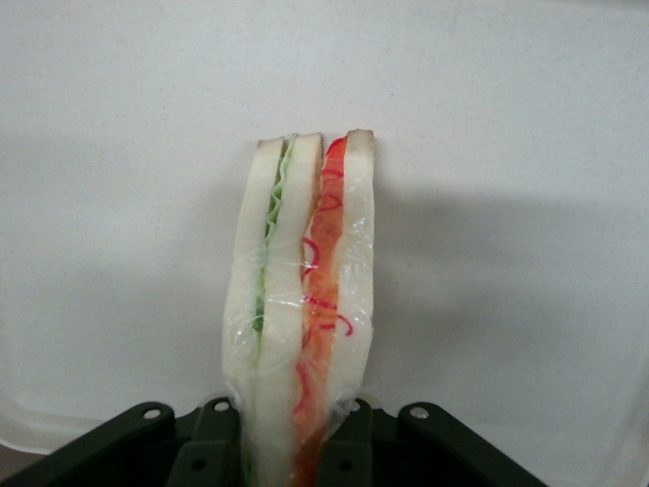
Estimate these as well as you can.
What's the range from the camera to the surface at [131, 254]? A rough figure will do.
20 cm
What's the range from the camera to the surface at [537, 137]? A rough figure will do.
17 cm
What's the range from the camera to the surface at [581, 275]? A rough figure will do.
19 cm
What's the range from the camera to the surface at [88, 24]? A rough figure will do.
17 cm
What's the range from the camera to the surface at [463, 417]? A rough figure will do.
22 cm
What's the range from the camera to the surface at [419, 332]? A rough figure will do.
20 cm
